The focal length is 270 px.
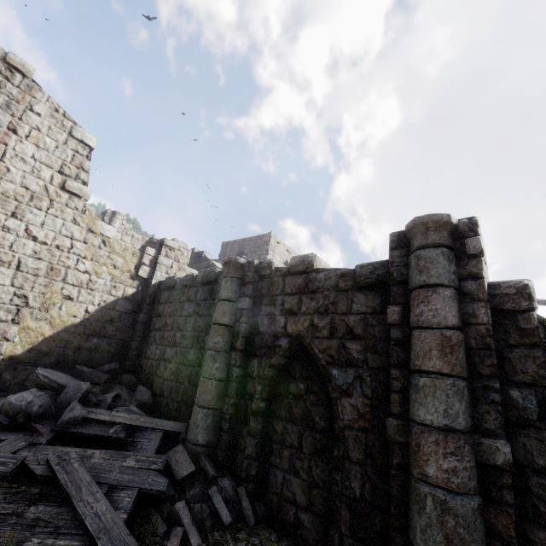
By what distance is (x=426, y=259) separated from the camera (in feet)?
13.6

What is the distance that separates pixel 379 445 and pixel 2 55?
44.8 ft

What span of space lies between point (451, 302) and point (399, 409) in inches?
66.8

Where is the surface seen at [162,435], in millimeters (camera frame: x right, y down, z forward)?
(-2501, 3679, 6180)

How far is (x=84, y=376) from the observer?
25.3 feet

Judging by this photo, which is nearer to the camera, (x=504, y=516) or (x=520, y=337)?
(x=504, y=516)

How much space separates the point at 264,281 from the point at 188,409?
3.89 metres

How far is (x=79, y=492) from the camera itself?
13.8 feet

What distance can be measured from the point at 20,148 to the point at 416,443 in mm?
11917

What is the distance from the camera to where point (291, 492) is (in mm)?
5004

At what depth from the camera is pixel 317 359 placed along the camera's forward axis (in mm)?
5324

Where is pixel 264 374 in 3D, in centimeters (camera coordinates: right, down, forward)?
(-18, 219, 591)

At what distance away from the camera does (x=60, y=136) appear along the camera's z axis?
8883 mm

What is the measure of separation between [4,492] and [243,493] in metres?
3.75

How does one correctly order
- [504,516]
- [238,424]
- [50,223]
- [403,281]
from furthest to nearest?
[50,223]
[238,424]
[403,281]
[504,516]

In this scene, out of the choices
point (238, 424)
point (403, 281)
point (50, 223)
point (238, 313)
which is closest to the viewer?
point (403, 281)

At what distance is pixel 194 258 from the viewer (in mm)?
19156

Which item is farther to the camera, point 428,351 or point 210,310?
point 210,310

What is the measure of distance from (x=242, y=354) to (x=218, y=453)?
203 cm

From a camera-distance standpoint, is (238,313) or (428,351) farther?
(238,313)

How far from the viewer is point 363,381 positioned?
4.60 meters

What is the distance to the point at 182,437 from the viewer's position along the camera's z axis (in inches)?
240

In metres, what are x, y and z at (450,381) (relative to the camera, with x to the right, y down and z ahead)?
(2.24, 1.38, 3.46)
